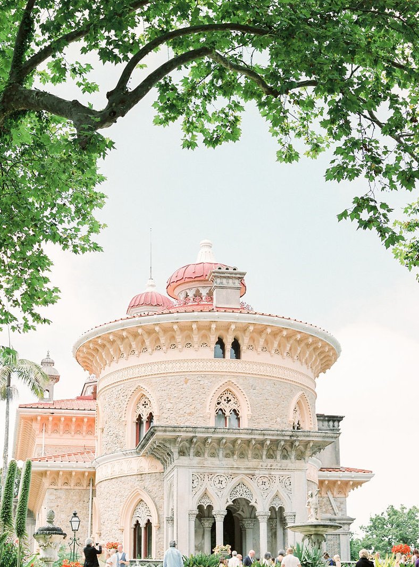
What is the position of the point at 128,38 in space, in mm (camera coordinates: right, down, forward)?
(-1267, -3825, 12108)

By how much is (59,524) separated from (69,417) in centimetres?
910

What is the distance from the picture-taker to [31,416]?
41.7 m

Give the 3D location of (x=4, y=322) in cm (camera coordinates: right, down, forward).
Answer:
(-410, 78, 1542)

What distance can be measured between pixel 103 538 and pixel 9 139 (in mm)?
21109

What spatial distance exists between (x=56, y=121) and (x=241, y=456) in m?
16.0

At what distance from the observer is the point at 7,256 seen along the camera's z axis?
50.4 ft

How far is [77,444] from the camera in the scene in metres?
42.1

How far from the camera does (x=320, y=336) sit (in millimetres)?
31441

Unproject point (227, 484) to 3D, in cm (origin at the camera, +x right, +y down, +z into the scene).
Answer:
(64, 704, 2674)

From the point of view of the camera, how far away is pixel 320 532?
74.0 ft

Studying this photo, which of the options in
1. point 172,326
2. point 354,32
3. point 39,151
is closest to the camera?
point 354,32

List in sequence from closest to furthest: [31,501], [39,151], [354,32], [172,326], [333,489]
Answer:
1. [354,32]
2. [39,151]
3. [172,326]
4. [333,489]
5. [31,501]

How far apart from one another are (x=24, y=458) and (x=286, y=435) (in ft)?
95.1

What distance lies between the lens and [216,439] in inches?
1049

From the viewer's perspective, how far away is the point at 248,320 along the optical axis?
29649 mm

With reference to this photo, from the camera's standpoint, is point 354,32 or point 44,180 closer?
point 354,32

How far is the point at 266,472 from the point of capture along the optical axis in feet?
89.3

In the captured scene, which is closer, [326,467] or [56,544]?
[56,544]

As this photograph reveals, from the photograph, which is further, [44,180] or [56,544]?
[56,544]

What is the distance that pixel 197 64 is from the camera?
12684 millimetres

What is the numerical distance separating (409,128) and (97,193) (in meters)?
7.14

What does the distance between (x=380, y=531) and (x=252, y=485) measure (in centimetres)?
4271
